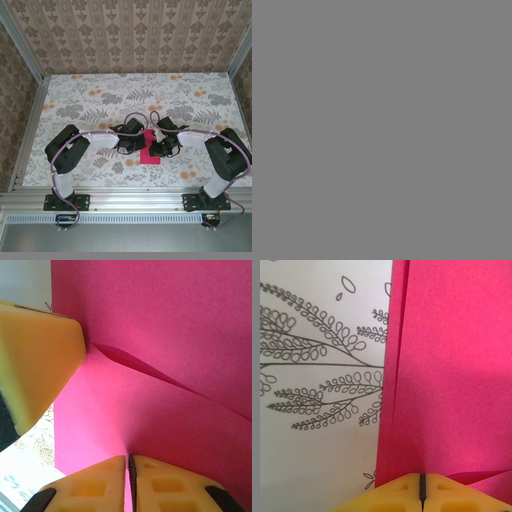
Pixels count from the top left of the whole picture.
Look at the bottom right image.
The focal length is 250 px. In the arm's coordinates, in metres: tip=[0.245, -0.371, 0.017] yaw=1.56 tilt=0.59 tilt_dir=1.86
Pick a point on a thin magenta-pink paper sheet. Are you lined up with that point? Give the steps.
Thin magenta-pink paper sheet: pixel (486, 368)
Where the gripper would land: (419, 482)
Gap right in the picture ≈ 0.030 m
Gap up in the picture ≈ 0.041 m
Picture right, in the arm's axes = (cos(yaw), sin(yaw)) = (cos(1.56), sin(1.56)) = (0.011, 1.000)
Picture up, in the arm's axes = (-sin(yaw), cos(yaw)) = (-1.000, 0.011)
Move = gap right × picture right + gap up × picture up = 0.030 × (0.011, 1.000) + 0.041 × (-1.000, 0.011) = (-0.041, 0.030) m
New position = tip + move = (0.245, -0.371) + (-0.041, 0.030) = (0.204, -0.341) m
Distance to move = √((-0.041)² + 0.030²) = 0.051 m
Lined up (within 0.02 m)? 0.051 ≥ 0.02, so no
